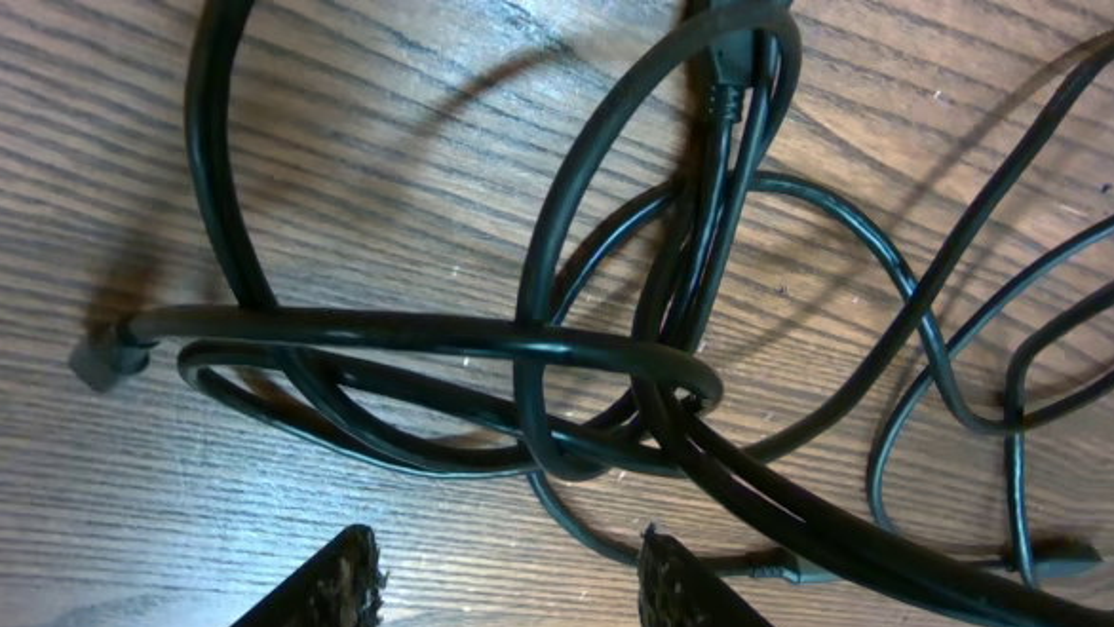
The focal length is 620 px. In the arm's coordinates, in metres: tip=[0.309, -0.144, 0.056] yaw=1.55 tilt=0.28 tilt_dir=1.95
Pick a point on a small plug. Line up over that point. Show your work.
Small plug: pixel (99, 358)
Spot straight below the gripper: (448, 390)
Offset right in the image ≈ -0.074 m
Offset up in the image ≈ 0.014 m
Image right, in the arm's axes = (cos(yaw), sin(yaw)) = (cos(1.55), sin(1.55)) = (0.021, 1.000)
Image up, in the arm's axes = (-sin(yaw), cos(yaw)) = (-1.000, 0.021)
Move = offset right × image right + offset up × image up = -0.074 × (0.021, 1.000) + 0.014 × (-1.000, 0.021) = (-0.016, -0.074) m
New position = tip + move = (0.309, -0.144) + (-0.016, -0.074) = (0.293, -0.218) m
Length of the move = √((-0.016)² + (-0.074)²) = 0.076 m
Lined up before the move (within 0.02 m)? 0.076 ≥ 0.02, so no
